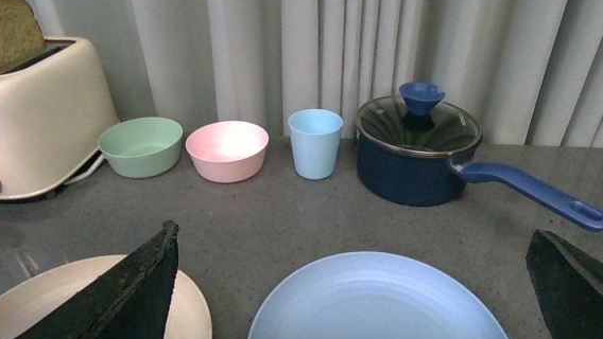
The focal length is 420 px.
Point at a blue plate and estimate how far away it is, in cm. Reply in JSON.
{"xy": [383, 334], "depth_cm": 38.4}
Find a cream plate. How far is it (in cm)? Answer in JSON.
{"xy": [188, 334], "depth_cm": 35.9}
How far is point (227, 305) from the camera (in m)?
0.413
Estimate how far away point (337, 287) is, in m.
0.419
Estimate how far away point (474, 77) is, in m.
0.661
